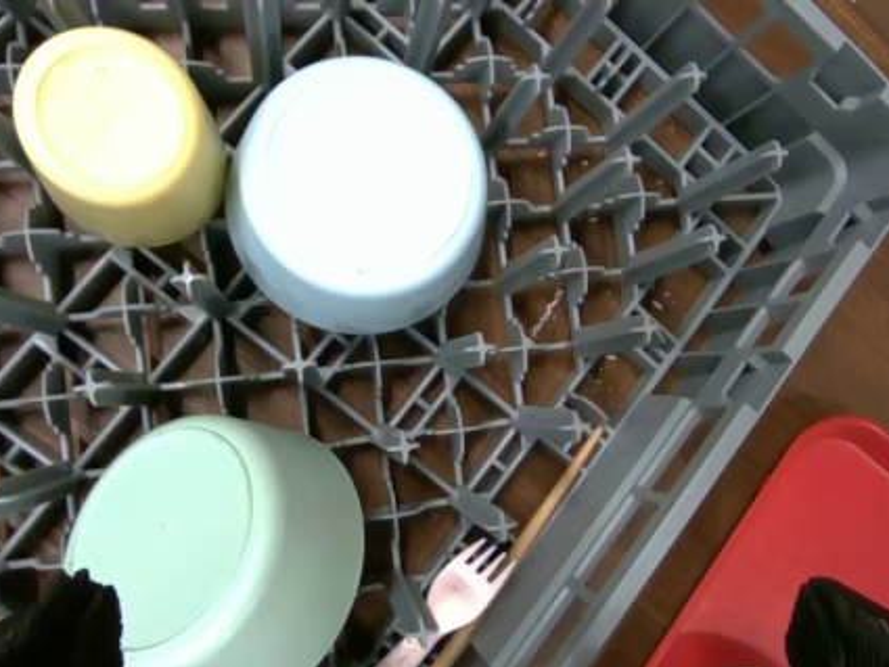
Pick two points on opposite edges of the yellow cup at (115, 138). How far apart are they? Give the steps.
Physical size ~ 5.8 cm
Edges: (40, 179), (198, 94)
Size in the image = sqrt((198 - 40)**2 + (179 - 94)**2) = 179 px
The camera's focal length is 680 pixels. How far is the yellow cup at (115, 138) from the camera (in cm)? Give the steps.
Depth = focal length * physical size / size in the image = 680 * 5.8 / 179 = 22.0 cm
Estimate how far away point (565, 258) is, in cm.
36.1
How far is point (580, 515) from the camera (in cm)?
34.1
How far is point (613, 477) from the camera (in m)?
0.338
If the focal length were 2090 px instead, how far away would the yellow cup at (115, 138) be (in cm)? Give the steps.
Depth = focal length * physical size / size in the image = 2090 * 5.8 / 179 = 67.7 cm
